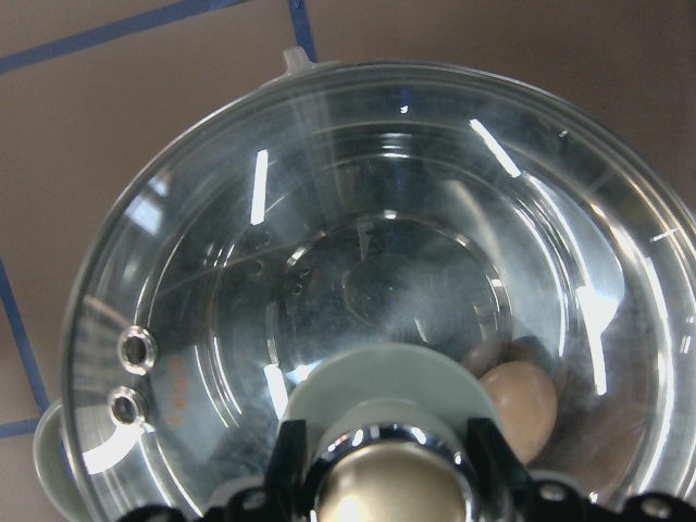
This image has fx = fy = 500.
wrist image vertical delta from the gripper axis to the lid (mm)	up: 56
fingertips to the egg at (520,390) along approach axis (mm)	63
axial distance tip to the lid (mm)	71
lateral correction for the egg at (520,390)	right
